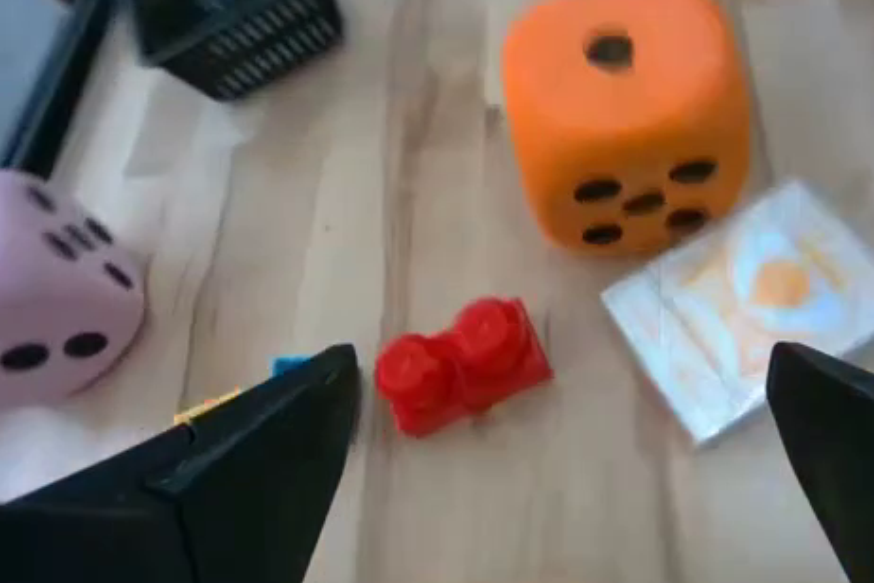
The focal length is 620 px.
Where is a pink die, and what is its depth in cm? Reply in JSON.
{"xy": [21, 282], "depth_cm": 24.3}
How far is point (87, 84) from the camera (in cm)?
39.6
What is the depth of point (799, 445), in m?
0.10
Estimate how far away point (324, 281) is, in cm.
29.2
